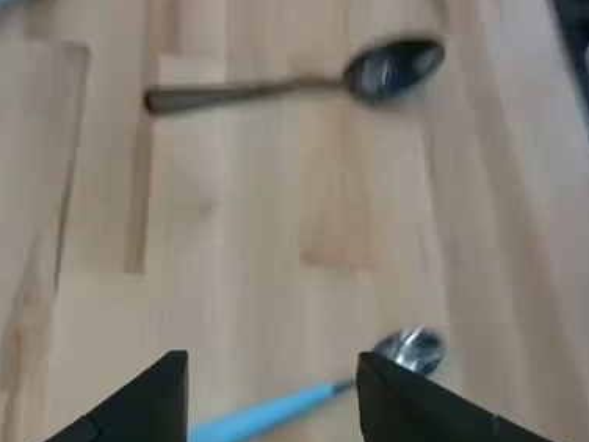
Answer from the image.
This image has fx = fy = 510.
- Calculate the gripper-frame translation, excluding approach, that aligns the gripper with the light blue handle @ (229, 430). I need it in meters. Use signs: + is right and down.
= -0.010, 0.094
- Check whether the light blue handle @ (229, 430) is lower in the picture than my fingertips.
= yes
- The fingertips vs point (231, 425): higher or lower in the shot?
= higher
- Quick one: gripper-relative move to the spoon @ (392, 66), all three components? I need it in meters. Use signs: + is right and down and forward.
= 0.095, -0.076, 0.260
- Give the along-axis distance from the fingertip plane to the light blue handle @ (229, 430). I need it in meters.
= 0.109
